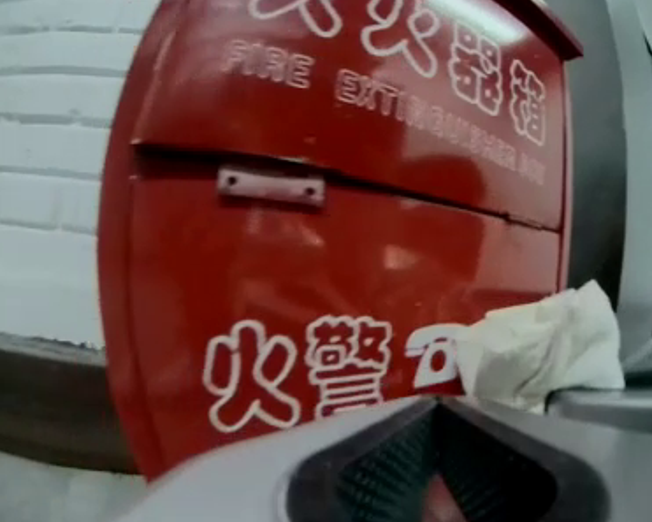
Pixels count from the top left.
Quick one: depth of the surface at (612, 76)? Answer in centimetres. Answer in JSON. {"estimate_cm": 22.1}
How far is the surface at (399, 334) from me, looking through this camera? Answer in centimetres. Answer in JSON. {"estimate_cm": 14.2}
Between the surface at (440, 64) and the surface at (536, 197), what's closest to the camera? Answer in JSON. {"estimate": "surface at (440, 64)"}
